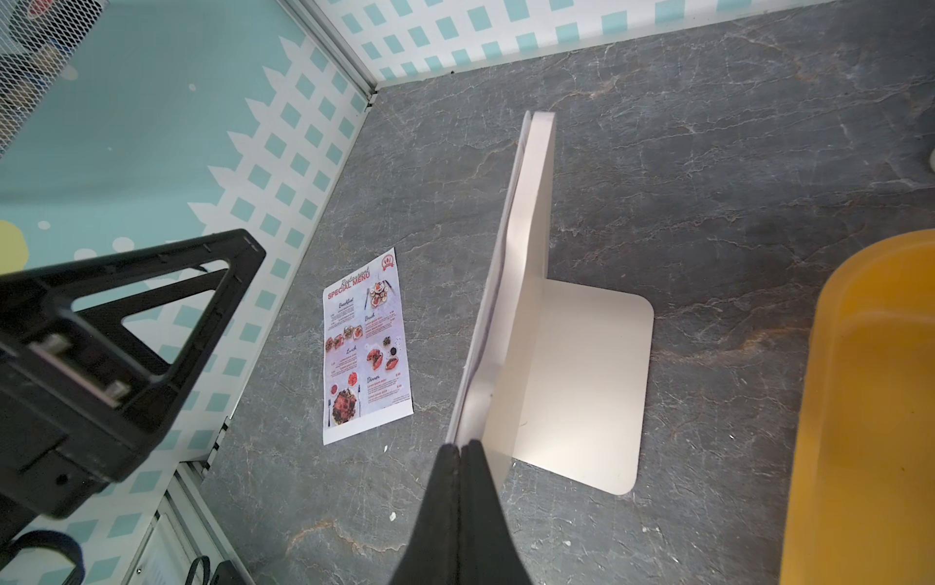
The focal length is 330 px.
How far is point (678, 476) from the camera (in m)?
0.239
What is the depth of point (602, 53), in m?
0.400
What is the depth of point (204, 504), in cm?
48.2
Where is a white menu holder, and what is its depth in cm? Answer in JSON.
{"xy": [550, 400], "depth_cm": 29.5}
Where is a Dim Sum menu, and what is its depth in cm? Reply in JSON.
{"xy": [368, 395], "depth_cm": 40.0}
